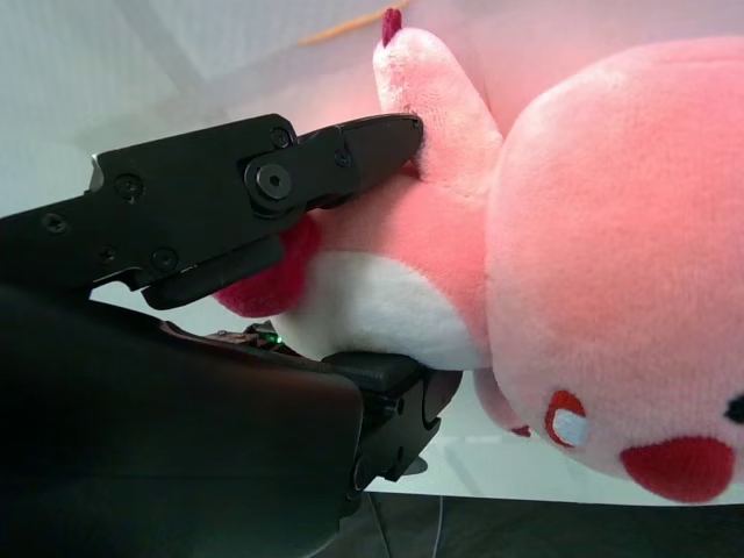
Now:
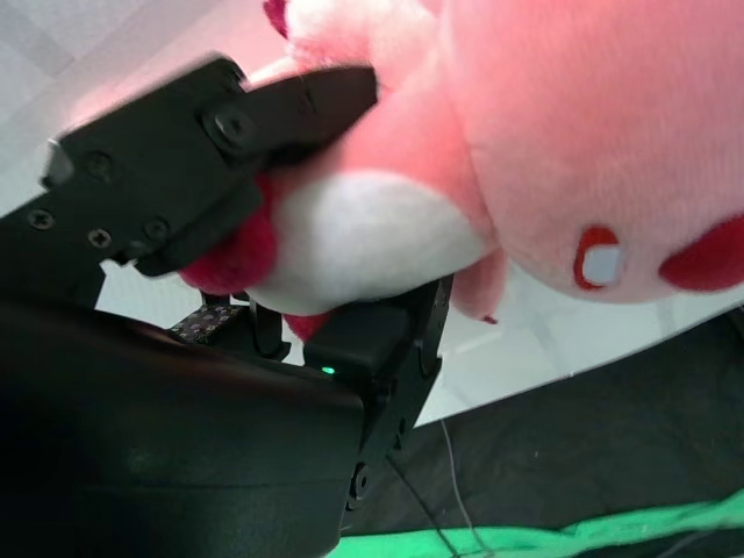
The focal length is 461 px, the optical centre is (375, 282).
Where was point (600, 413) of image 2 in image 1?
[610, 549]
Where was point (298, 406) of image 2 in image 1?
on the gripper
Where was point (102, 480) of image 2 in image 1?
on the gripper
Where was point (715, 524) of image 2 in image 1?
out of view
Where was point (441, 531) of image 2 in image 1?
out of view
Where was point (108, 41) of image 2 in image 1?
[236, 72]
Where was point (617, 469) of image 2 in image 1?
out of view
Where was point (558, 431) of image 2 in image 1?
[558, 550]
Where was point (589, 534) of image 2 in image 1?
out of view
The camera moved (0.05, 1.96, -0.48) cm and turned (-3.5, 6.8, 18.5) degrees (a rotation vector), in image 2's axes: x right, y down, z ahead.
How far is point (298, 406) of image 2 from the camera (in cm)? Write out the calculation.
In image 1: it moves with the camera, so can't triangulate
Estimated depth ≈ 7.5 cm
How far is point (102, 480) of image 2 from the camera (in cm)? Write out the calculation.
In image 1: it moves with the camera, so can't triangulate
Estimated depth ≈ 5.3 cm
